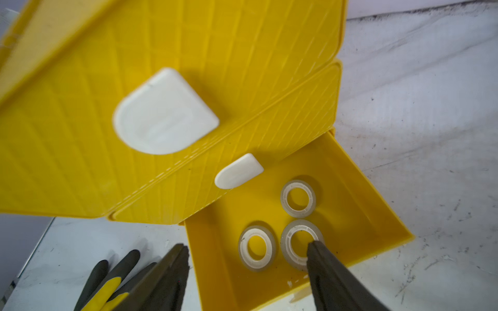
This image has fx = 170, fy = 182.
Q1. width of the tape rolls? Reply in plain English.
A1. About 0.041 meters, judging by the image.

